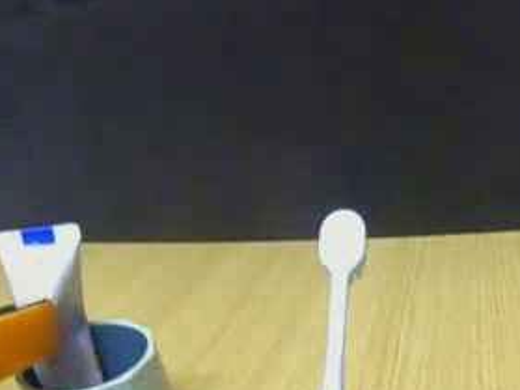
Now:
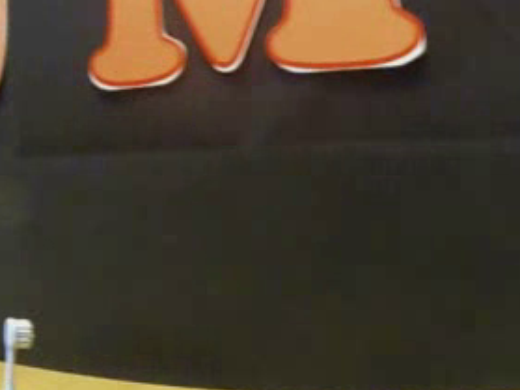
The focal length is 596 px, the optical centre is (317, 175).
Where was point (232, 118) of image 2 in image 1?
out of view
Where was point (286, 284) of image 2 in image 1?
[401, 114]
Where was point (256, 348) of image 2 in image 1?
[369, 189]
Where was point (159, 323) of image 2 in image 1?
[254, 173]
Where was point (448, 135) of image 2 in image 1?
out of view
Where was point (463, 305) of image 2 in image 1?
out of view
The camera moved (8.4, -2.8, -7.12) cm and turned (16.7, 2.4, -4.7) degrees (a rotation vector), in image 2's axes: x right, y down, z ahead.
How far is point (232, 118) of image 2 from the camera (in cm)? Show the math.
In image 1: out of view, so can't triangulate
Estimated depth ≈ 59.2 cm
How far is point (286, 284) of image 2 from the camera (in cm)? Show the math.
In image 1: (401, 114)
Lens distortion: too large to triangulate
Estimated depth ≈ 60.1 cm
